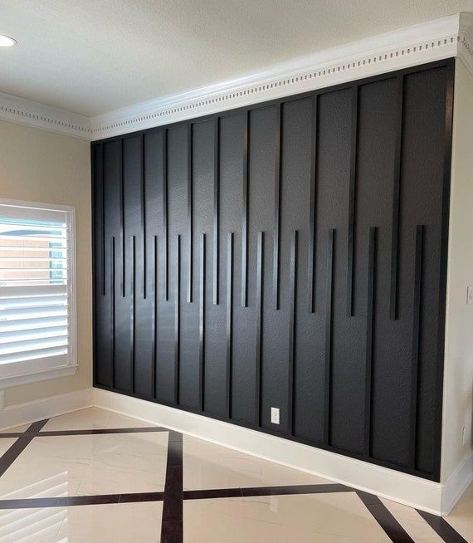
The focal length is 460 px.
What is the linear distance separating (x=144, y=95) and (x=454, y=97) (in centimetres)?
232

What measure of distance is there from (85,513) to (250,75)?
2977 mm

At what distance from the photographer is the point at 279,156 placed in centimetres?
321

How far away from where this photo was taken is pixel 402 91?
2.70m

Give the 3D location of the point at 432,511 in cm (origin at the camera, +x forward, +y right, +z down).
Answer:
(265, 112, 136)

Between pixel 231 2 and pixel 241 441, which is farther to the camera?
pixel 241 441

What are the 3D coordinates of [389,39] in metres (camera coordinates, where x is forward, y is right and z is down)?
(2.70, 0.89, -1.35)

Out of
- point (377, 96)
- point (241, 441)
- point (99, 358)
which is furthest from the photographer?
point (99, 358)

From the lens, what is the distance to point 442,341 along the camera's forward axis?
261 centimetres

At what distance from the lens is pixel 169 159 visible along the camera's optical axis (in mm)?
3867

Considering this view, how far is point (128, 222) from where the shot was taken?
13.8 feet

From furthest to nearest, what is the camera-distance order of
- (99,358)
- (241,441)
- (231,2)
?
(99,358) > (241,441) > (231,2)

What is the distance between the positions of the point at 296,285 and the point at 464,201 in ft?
3.77

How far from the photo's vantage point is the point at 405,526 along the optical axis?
2506mm

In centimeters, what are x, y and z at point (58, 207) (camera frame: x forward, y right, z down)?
(418, -160, -57)

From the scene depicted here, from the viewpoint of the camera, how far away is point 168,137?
153 inches

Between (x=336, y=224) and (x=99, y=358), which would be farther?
(x=99, y=358)

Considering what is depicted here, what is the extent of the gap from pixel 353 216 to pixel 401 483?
64.0 inches

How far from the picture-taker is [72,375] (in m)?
4.37

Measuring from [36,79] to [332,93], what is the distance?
215 centimetres

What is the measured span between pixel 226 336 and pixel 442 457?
1.63m

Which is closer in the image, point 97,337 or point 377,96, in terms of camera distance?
point 377,96

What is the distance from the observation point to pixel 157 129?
12.9 ft
